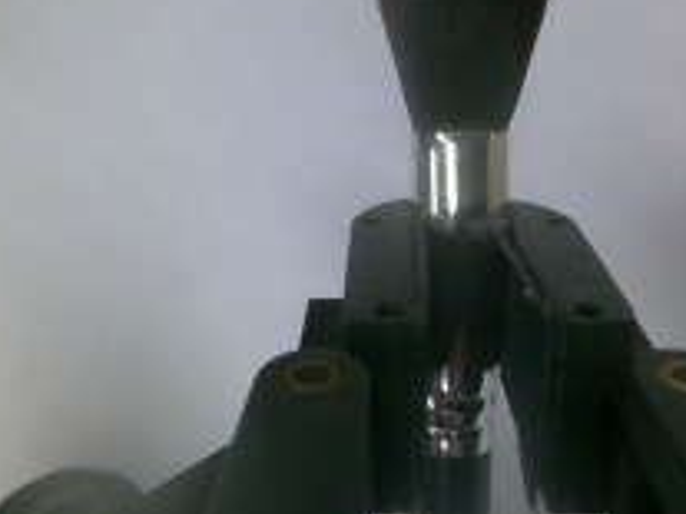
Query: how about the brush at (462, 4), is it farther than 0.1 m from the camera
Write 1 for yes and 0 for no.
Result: 0
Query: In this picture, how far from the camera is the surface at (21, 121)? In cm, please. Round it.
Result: The surface at (21, 121) appears at a camera distance of 24 cm.
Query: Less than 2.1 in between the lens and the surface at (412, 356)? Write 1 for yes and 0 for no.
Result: 0
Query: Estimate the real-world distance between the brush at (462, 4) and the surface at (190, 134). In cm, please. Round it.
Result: The 3D distance between the brush at (462, 4) and the surface at (190, 134) comes to 15 cm.
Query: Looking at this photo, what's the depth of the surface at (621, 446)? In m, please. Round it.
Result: The surface at (621, 446) is at a depth of 0.07 m.
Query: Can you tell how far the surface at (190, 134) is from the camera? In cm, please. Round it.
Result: From the viewpoint of this photo, the surface at (190, 134) is 22 cm away.
